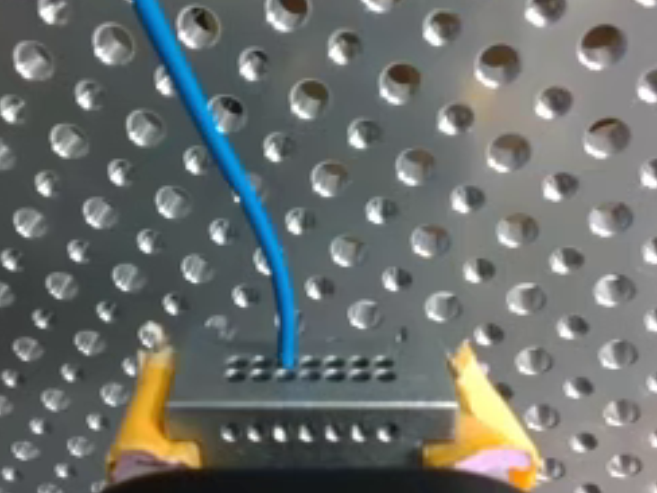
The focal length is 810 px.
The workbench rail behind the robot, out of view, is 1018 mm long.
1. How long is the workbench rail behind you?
The workbench rail is 1018 mm long.
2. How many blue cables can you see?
You can see one blue cable.
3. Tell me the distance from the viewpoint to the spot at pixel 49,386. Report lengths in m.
0.24 meters
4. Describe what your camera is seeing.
A grey metal block with rows of small holes sits between two worn yellow-orange fingers at the bottom of the view. A thin cable runs from the top of the view down to the block. Behind it is a metal surface covered in round holes.
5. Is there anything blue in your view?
Yes, there is.
